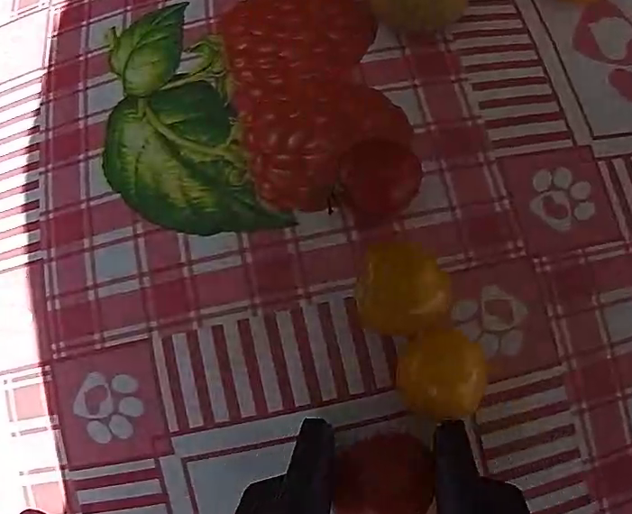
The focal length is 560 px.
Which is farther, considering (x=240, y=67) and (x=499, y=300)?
(x=240, y=67)

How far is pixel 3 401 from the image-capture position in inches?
5.20

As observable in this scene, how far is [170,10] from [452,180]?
10.4 centimetres

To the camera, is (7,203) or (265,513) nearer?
(265,513)

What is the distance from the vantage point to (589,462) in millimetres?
121

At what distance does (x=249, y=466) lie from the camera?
0.125m

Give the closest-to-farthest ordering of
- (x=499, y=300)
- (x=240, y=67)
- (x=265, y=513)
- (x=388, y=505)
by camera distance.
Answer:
1. (x=265, y=513)
2. (x=388, y=505)
3. (x=499, y=300)
4. (x=240, y=67)

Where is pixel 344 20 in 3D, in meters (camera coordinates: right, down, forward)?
(0.007, -0.072, 0.158)

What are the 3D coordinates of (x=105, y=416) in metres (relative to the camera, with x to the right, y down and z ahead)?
(-0.054, 0.039, 0.130)

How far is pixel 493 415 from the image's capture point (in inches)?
4.94

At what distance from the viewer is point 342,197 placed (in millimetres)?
131

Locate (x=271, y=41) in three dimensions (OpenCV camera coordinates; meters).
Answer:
(-0.014, -0.064, 0.157)

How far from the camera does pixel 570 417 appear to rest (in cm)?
12.4

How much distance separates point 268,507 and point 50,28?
0.166m

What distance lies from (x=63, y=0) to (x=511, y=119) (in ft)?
0.509

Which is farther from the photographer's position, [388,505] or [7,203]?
[7,203]

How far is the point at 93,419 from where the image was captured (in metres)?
0.130

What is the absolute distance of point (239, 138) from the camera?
0.148 meters

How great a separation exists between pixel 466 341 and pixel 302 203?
54mm

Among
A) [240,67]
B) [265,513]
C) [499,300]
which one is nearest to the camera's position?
[265,513]

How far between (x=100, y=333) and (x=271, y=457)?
5.4 cm

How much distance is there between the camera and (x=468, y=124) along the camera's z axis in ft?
0.480

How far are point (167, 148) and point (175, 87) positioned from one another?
0.065 feet
